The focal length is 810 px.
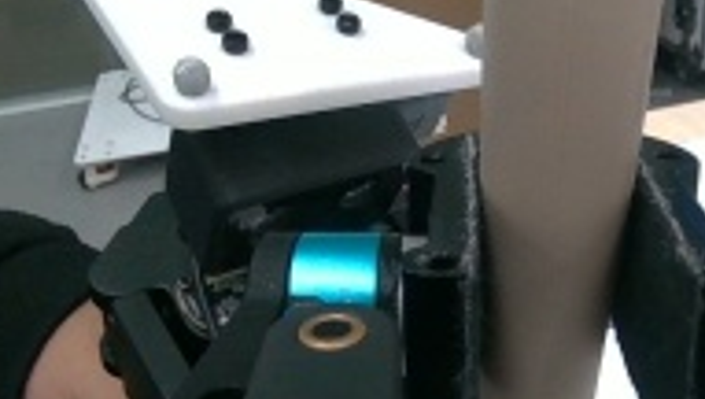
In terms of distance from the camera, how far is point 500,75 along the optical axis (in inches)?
3.22

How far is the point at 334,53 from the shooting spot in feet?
0.474

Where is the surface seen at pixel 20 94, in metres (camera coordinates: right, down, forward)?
(-0.945, -0.308, 2.455)

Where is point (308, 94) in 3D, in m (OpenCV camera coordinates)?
(-0.007, -0.018, 0.139)

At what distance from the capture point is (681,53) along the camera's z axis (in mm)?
2152

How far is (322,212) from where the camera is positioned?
0.168 meters

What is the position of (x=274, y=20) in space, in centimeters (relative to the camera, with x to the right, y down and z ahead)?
(-1.4, -3.3, 14.9)

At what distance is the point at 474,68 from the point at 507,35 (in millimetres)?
64

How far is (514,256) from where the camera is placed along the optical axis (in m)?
0.090

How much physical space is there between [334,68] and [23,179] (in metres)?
2.126

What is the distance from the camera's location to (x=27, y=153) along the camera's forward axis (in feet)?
7.346

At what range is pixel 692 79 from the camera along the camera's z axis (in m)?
2.134

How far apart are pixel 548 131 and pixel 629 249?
0.021m

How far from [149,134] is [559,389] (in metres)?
2.064

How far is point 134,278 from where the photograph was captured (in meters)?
0.175

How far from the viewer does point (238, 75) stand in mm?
139

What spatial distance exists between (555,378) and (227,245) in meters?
0.083
